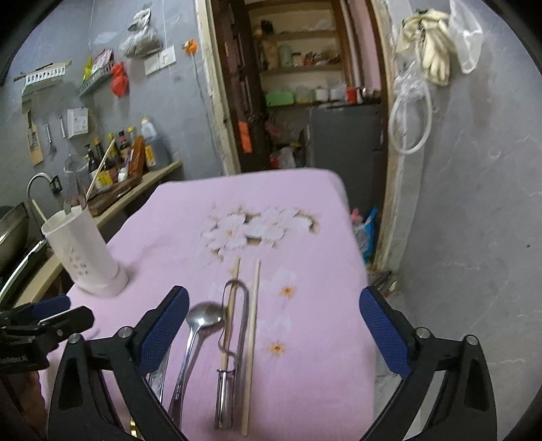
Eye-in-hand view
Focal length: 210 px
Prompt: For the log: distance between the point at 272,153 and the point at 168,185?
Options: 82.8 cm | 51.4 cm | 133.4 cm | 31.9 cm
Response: 133.4 cm

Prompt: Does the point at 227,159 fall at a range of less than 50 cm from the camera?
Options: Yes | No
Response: No

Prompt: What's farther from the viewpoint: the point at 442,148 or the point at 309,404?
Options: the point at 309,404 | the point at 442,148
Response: the point at 442,148

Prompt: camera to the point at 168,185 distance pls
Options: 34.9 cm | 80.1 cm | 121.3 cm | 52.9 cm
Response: 52.9 cm

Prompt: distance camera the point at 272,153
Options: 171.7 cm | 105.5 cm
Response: 171.7 cm

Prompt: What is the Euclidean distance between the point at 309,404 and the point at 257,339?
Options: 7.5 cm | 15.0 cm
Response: 7.5 cm

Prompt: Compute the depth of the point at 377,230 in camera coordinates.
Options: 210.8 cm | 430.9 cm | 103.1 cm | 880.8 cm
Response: 103.1 cm

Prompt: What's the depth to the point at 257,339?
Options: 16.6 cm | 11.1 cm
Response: 16.6 cm

